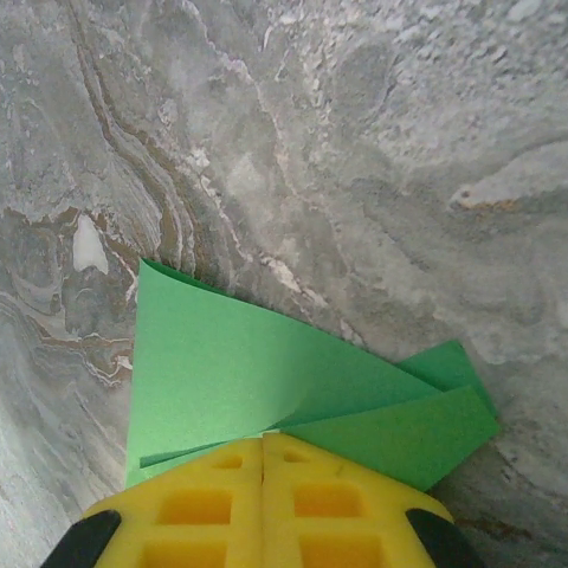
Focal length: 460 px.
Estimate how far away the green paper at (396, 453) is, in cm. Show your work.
Real size ≈ 1.2 cm
Opposite edges: (386, 408), (402, 481)
Size in the image = √((402 - 386)² + (481 - 408)²) = 75 px
Distance from the camera = focal length × real size / size in the image = 460 × 1.2 / 75 = 7.4 cm
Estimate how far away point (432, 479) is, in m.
0.069
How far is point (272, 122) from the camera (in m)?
0.086
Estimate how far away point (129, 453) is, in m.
0.133
